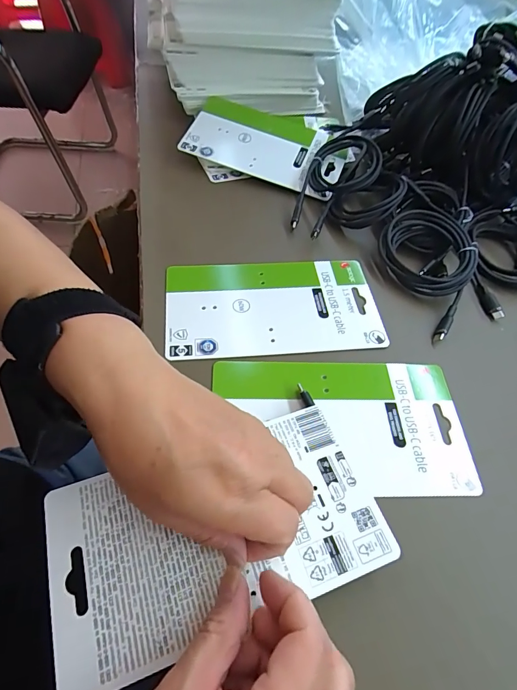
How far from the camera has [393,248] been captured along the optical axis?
363 millimetres

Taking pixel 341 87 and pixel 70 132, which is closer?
pixel 341 87

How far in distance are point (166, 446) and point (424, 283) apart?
10.61 inches

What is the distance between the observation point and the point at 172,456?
0.566 feet

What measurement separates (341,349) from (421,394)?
68 mm

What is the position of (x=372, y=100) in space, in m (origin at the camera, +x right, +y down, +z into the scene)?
(0.138, -0.294, 0.459)

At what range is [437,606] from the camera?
21.4 centimetres

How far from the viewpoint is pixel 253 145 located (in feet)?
1.432

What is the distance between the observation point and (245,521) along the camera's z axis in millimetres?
175

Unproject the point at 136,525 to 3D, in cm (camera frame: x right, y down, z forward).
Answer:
(-6.8, 10.1, 21.3)

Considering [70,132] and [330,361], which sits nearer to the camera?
[330,361]

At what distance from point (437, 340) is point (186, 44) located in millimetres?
422

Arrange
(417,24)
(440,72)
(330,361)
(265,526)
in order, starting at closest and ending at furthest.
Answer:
(265,526)
(330,361)
(440,72)
(417,24)

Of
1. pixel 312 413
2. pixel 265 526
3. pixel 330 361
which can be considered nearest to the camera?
pixel 265 526

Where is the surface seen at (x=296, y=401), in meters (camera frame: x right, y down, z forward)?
(0.027, 0.041, 0.278)

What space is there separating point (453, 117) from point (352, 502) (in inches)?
14.69

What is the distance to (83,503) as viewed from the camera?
0.218 meters

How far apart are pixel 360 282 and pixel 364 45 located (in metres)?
0.490

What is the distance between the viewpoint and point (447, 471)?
0.845 ft

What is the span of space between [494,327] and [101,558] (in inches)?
13.39

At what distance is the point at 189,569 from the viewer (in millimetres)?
203

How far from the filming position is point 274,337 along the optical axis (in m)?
0.309

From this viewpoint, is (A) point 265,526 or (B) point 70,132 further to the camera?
(B) point 70,132
